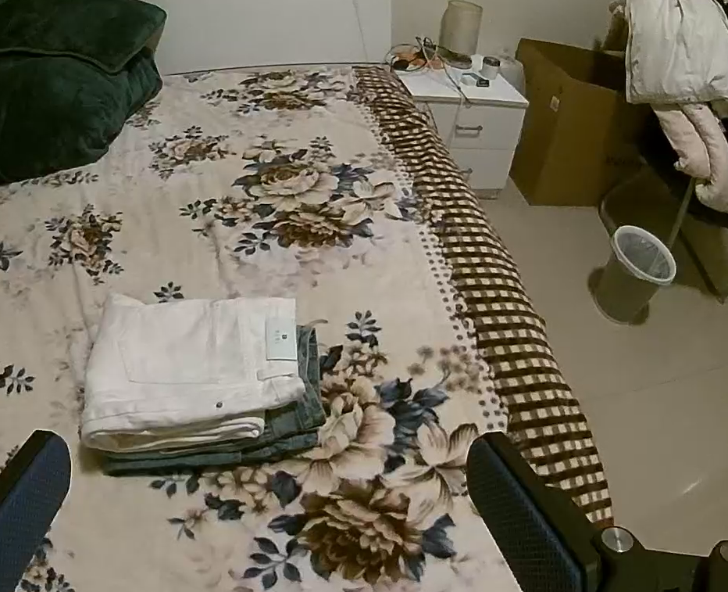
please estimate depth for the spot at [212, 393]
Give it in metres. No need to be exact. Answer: 0.55 metres.
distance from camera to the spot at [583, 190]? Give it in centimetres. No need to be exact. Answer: It's roughly 190 centimetres from the lens.
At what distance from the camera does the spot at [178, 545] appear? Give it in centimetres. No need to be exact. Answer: Around 51 centimetres.
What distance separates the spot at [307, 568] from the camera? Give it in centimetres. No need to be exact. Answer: The spot at [307, 568] sits about 52 centimetres away.
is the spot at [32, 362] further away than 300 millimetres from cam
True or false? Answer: True.
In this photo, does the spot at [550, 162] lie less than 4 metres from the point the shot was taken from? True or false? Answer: True.
